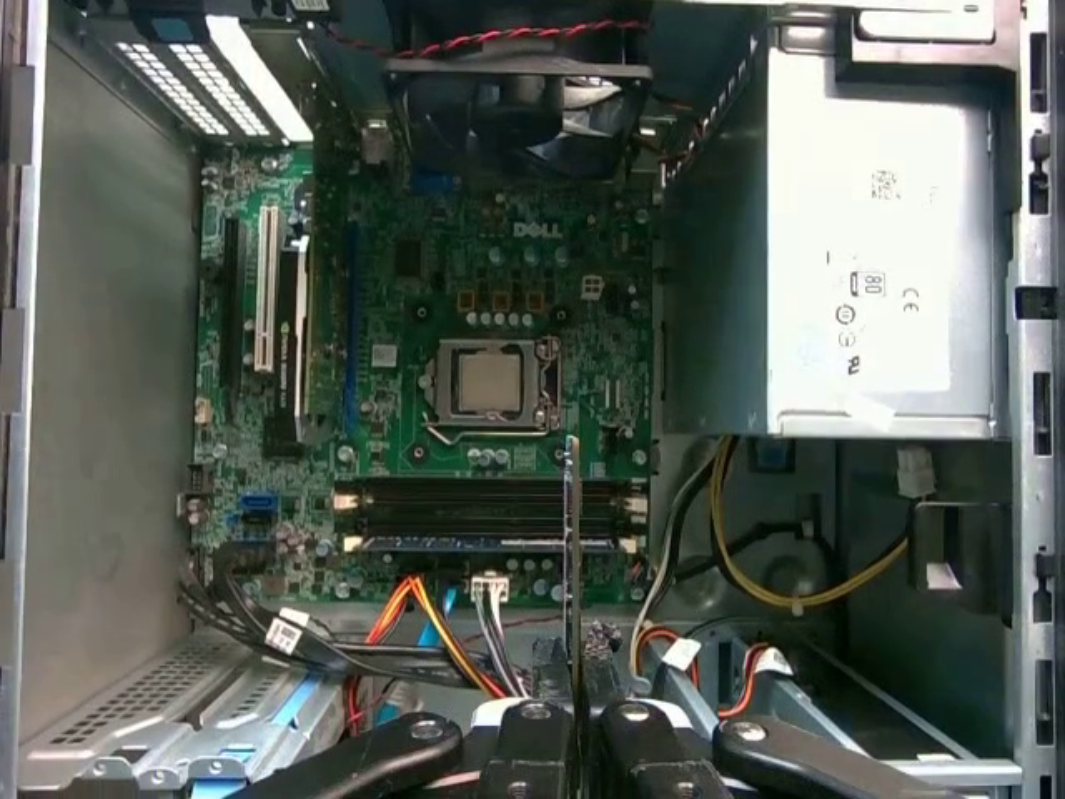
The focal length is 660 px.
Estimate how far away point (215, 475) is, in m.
0.346
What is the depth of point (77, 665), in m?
0.261
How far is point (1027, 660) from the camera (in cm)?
20.8
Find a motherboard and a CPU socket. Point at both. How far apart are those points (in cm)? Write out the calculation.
Motherboard: at (411, 332), depth: about 35.4 cm
CPU socket: at (501, 382), depth: about 35.0 cm
Gap across the image: about 5.5 cm
Depth gap = 35.4 - 35.0 = 0.4 cm
Straight-line distance = sqrt(gap across the image^2 + depth gap^2) = sqrt(5.5^2 + 0.4^2) = 5.5 cm
